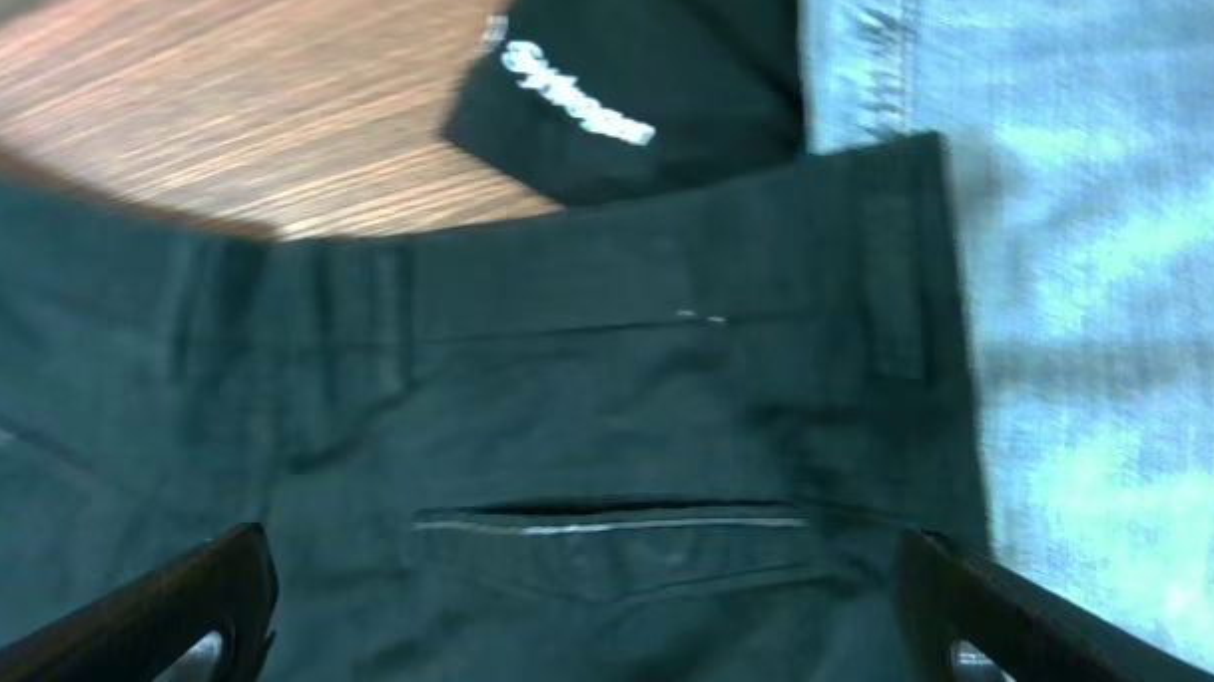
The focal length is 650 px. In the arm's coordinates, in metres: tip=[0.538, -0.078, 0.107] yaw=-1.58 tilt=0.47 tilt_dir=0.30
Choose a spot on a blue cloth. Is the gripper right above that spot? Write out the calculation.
Blue cloth: pixel (1065, 64)
Where the gripper would land: (649, 440)
Error right in the picture ~ 0.103 m
Error up in the picture ~ 0.100 m
Picture right, in the arm's axes = (cos(yaw), sin(yaw)) = (cos(-1.58), sin(-1.58)) = (-0.009, -1.000)
Picture up, in the arm's axes = (-sin(yaw), cos(yaw)) = (1.000, -0.009)
Move = error right * picture right + error up * picture up = 0.103 * (-0.009, -1.000) + 0.100 * (1.000, -0.009) = (0.099, -0.104) m
Goal = tip + move = (0.538, -0.078) + (0.099, -0.104) = (0.637, -0.182) m
Length of the move = sqrt(0.099**2 + (-0.104)**2) = 0.144 m
Lined up (within 0.02 m)? 0.144 >= 0.02, so no
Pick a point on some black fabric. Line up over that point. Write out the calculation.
Black fabric: pixel (583, 431)
Where the gripper would land: (649, 440)
Error right in the picture ~ -0.022 m
Error up in the picture ~ 0.002 m
Picture right, in the arm's axes = (cos(yaw), sin(yaw)) = (cos(-1.58), sin(-1.58)) = (-0.009, -1.000)
Picture up, in the arm's axes = (-sin(yaw), cos(yaw)) = (1.000, -0.009)
Move = error right * picture right + error up * picture up = -0.022 * (-0.009, -1.000) + 0.002 * (1.000, -0.009) = (0.002, 0.022) m
Goal = tip + move = (0.538, -0.078) + (0.002, 0.022) = (0.540, -0.056) m
Length of the move = sqrt(0.002**2 + 0.022**2) = 0.022 m
Lined up before the move (within 0.02 m)? 0.022 >= 0.02, so no
